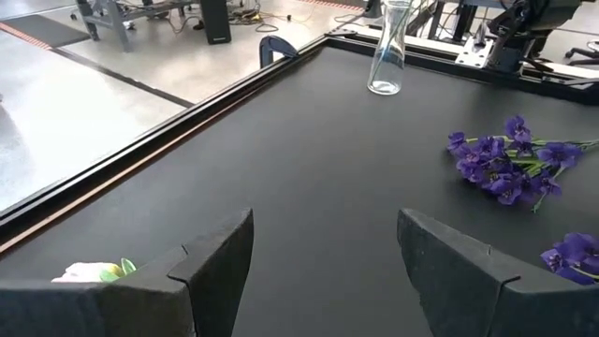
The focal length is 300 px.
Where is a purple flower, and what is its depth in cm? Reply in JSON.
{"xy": [558, 153], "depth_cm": 32.0}
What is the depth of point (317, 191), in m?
0.350
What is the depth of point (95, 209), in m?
0.327
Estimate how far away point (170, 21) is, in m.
3.745
